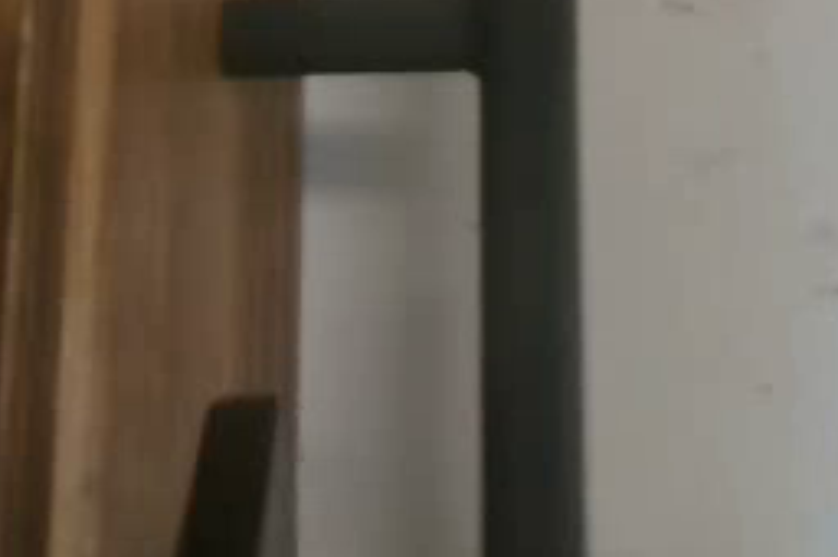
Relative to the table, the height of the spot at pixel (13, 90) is 13.4 cm.
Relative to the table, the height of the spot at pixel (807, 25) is 0.0 cm.
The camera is 35.3 cm above the table.
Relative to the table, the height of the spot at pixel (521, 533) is 7.5 cm.
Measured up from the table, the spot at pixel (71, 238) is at 12.3 cm.
